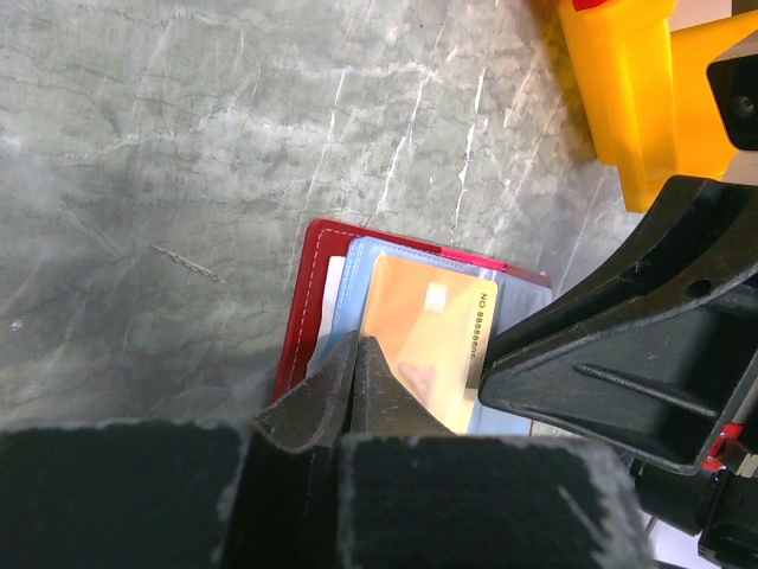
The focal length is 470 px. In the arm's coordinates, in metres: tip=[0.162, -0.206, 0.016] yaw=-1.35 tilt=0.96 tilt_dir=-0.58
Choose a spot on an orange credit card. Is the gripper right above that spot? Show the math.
Orange credit card: pixel (428, 314)
Spot straight below the gripper: (338, 334)
Gap right in the picture ≈ 0.032 m
Gap up in the picture ≈ 0.003 m
Picture right, in the arm's axes = (cos(yaw), sin(yaw)) = (cos(-1.35), sin(-1.35)) = (0.219, -0.976)
Picture up, in the arm's axes = (-sin(yaw), cos(yaw)) = (0.976, 0.219)
Move = gap right × picture right + gap up × picture up = 0.032 × (0.219, -0.976) + 0.003 × (0.976, 0.219) = (0.010, -0.031) m
New position = tip + move = (0.162, -0.206) + (0.010, -0.031) = (0.172, -0.237) m
Length of the move = √(0.010² + (-0.031)²) = 0.033 m
Lined up (within 0.02 m)? 0.033 ≥ 0.02, so no
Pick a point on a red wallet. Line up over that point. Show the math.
Red wallet: pixel (327, 236)
Spot straight below the gripper: (338, 334)
Gap right in the picture ≈ -0.005 m
Gap up in the picture ≈ 0.034 m
Picture right, in the arm's axes = (cos(yaw), sin(yaw)) = (cos(-1.35), sin(-1.35)) = (0.219, -0.976)
Picture up, in the arm's axes = (-sin(yaw), cos(yaw)) = (0.976, 0.219)
Move = gap right × picture right + gap up × picture up = -0.005 × (0.219, -0.976) + 0.034 × (0.976, 0.219) = (0.032, 0.012) m
New position = tip + move = (0.162, -0.206) + (0.032, 0.012) = (0.194, -0.194) m
Length of the move = √(0.032² + 0.012²) = 0.034 m
Already lined up (within 0.02 m)? 0.034 ≥ 0.02, so no
